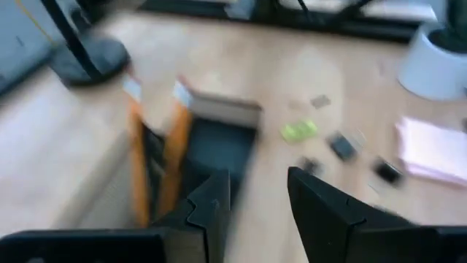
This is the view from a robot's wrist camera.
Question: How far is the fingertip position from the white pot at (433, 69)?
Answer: approx. 36.2 centimeters

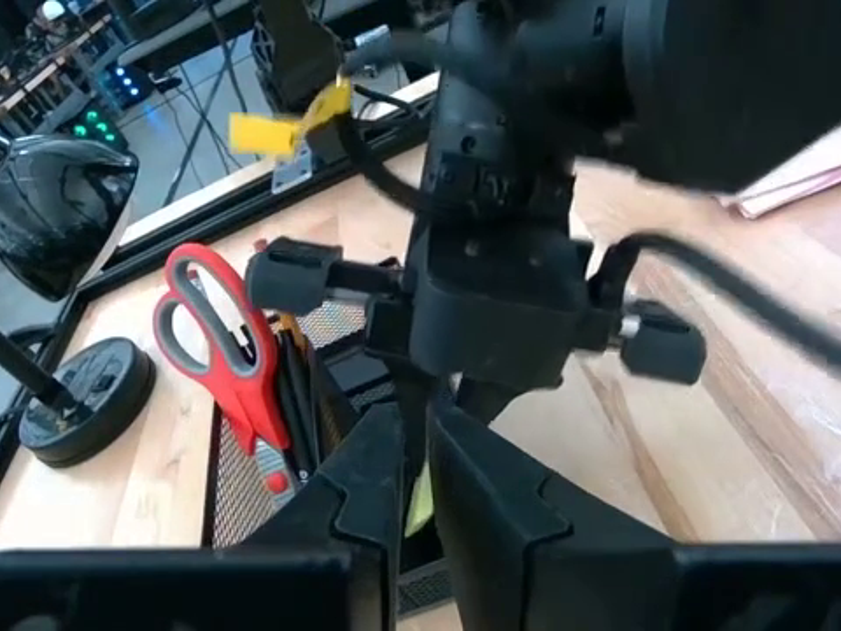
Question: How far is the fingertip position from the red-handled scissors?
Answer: approx. 15.0 centimeters

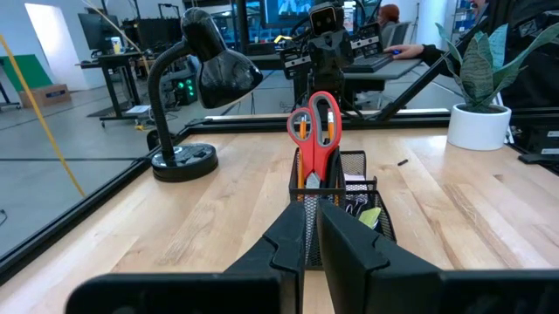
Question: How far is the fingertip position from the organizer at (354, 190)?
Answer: approx. 26.6 centimeters

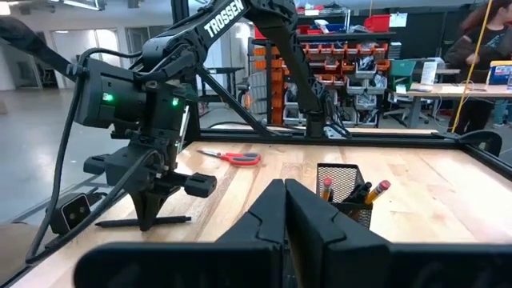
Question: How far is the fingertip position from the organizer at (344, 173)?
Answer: approx. 25.6 centimeters

